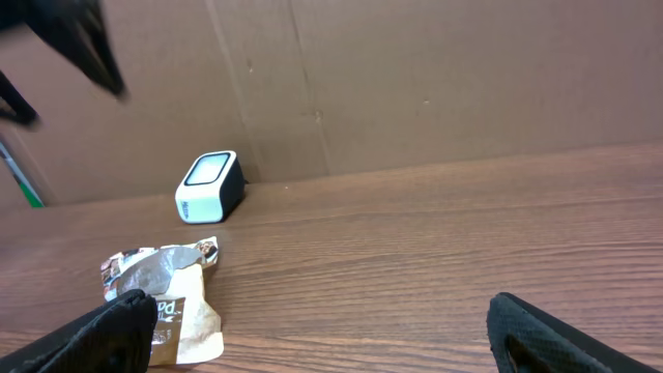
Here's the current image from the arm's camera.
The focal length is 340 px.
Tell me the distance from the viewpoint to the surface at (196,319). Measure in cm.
33 cm.
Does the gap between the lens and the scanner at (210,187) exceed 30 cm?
Yes.
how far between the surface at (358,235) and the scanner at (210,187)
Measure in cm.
27 cm.
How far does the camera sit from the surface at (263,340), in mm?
328 mm.
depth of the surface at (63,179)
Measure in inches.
33 in.
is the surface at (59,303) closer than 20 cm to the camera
No.
